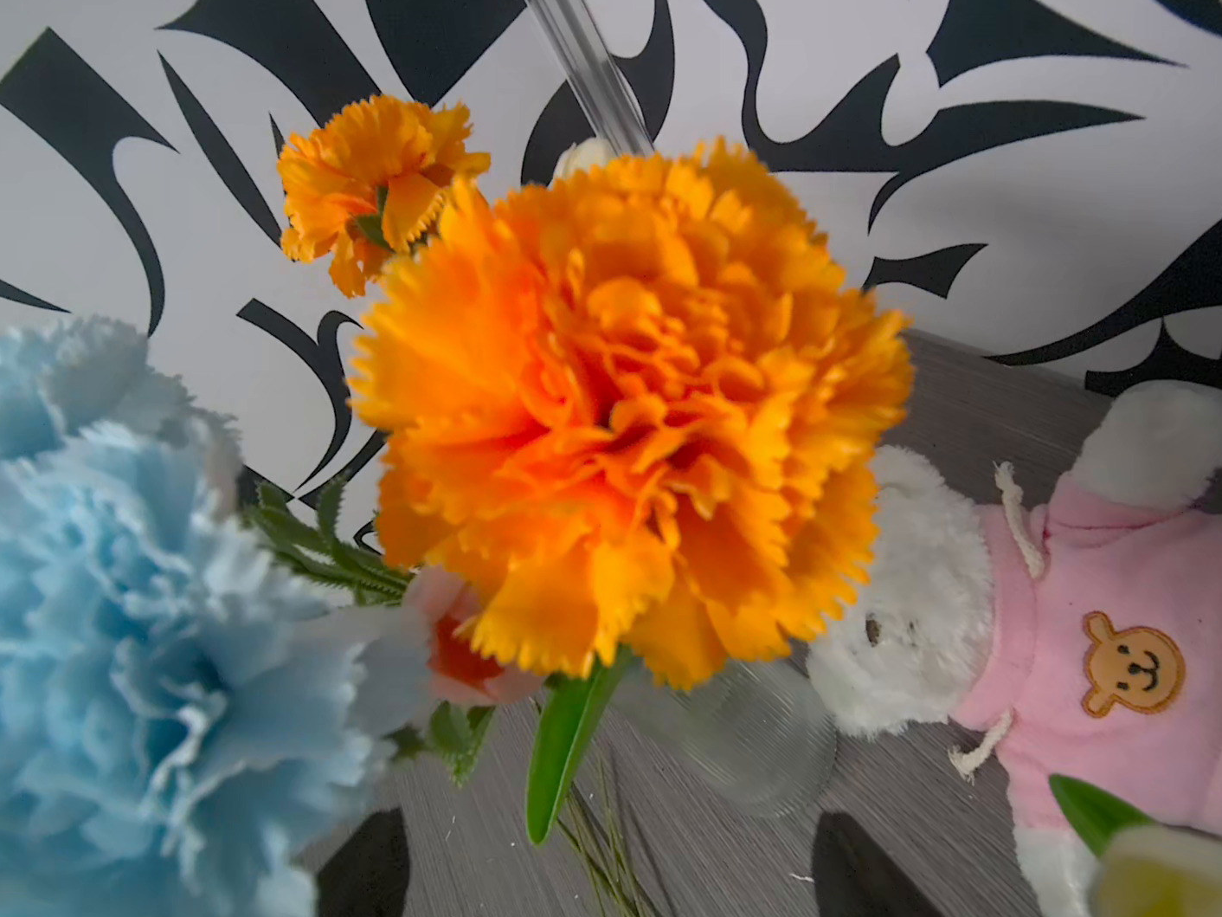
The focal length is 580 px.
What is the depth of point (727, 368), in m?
0.068
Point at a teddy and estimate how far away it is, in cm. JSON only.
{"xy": [1168, 652], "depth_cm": 22.2}
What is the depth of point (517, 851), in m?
0.425
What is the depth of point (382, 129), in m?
0.187
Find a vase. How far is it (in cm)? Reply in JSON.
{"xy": [776, 746], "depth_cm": 29.5}
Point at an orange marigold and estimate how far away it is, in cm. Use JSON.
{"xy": [632, 382], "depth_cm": 6.8}
